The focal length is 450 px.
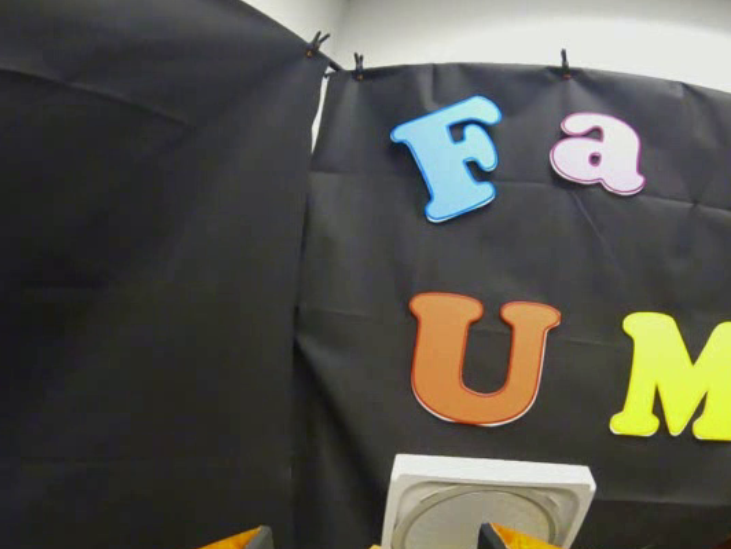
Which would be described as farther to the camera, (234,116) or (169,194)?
(234,116)

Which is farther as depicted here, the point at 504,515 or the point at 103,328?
the point at 103,328

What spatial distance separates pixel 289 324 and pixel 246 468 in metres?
0.375

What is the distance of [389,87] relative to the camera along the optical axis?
3.677ft

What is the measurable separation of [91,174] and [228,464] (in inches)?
27.09

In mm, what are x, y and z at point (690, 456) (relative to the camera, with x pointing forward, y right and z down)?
(644, 671, 396)

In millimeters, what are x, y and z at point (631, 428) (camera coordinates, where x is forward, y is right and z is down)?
(720, 542, 337)

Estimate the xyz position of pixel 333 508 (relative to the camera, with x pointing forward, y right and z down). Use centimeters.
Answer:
(89.0, -8.5, 61.5)

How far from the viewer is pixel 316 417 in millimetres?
963

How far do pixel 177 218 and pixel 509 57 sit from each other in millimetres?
942

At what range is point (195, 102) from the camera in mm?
785

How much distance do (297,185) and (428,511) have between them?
83.2 centimetres

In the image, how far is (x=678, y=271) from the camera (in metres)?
0.752

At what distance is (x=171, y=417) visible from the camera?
720 millimetres

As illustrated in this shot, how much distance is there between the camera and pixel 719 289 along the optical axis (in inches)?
27.75

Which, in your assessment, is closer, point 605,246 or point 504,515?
point 504,515

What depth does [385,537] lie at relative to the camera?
0.414 meters

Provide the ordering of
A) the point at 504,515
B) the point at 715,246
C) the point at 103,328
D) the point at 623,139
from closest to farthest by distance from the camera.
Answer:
the point at 504,515, the point at 103,328, the point at 715,246, the point at 623,139

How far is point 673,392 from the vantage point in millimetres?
702

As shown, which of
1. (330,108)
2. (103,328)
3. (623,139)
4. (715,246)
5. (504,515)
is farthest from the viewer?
(330,108)

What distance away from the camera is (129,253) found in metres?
0.692

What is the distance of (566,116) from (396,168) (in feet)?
1.453

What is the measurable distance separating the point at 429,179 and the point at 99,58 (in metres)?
0.767
